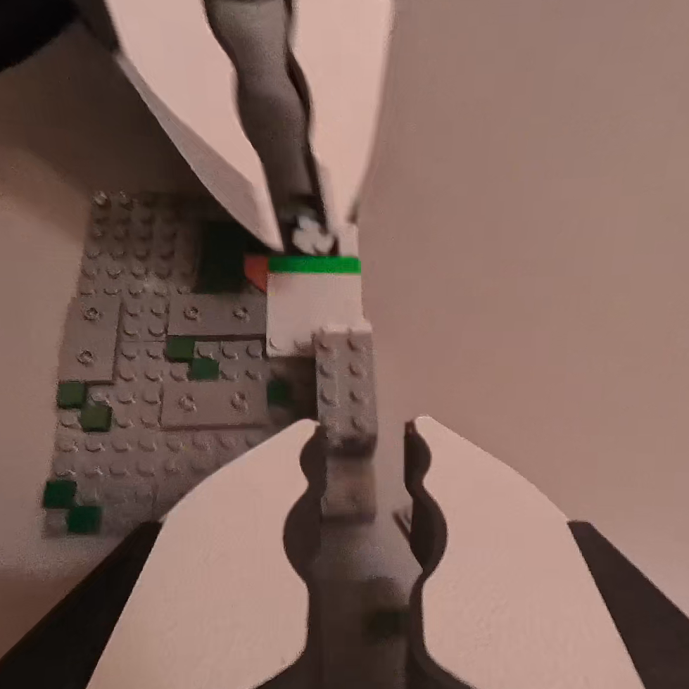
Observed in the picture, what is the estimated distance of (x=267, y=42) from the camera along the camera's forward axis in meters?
0.282

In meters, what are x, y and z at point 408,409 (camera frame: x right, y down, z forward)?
(0.022, 0.025, 0.188)

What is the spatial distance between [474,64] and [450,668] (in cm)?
27.1

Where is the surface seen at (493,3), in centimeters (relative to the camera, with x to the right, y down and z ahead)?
(7.1, -15.0, 30.2)

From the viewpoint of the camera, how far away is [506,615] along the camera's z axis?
71mm

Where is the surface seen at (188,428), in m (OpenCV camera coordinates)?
(-0.050, 0.030, 0.182)

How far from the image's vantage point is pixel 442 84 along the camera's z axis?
272 mm

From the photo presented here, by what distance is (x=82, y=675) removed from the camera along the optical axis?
2.50 inches

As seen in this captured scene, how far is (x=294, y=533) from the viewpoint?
9.2 centimetres

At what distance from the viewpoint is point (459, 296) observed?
213mm

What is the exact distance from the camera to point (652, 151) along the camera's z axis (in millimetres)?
254

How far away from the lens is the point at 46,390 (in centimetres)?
18.9

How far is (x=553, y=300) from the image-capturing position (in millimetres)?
213
